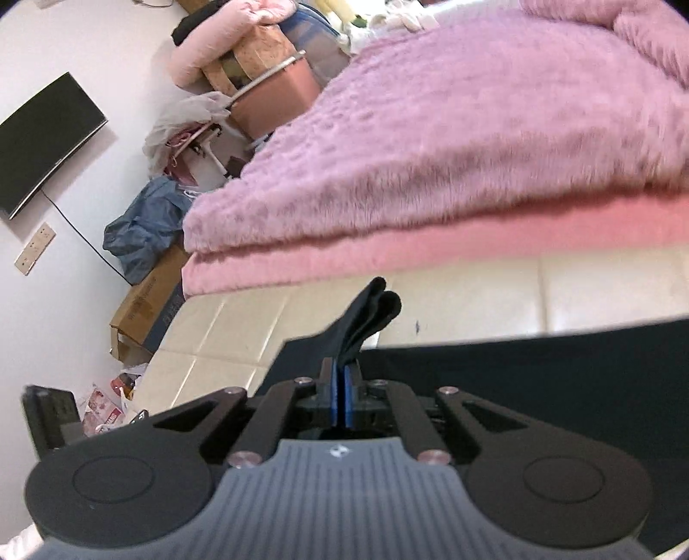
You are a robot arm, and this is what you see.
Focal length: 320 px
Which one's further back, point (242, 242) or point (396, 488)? point (242, 242)
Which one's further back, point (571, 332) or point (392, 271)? point (392, 271)
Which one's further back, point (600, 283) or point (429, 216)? point (429, 216)
